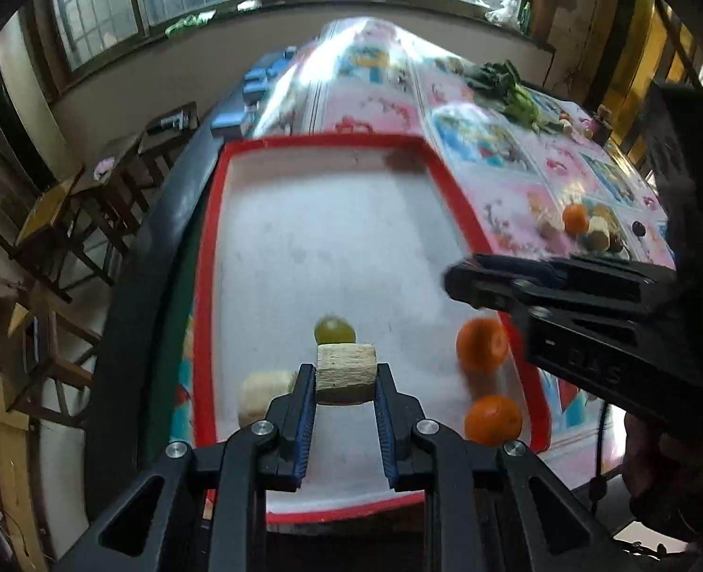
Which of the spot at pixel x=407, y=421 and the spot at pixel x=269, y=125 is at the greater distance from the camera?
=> spot at pixel x=269, y=125
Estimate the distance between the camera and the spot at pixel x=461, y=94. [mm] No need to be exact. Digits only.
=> 406
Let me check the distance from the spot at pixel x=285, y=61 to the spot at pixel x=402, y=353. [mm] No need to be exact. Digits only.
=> 581
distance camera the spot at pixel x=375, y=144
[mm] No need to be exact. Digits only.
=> 273
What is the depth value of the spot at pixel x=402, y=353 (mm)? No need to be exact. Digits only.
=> 185
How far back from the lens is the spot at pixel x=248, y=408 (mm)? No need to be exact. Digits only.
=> 131
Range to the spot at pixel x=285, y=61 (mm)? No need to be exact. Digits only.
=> 443
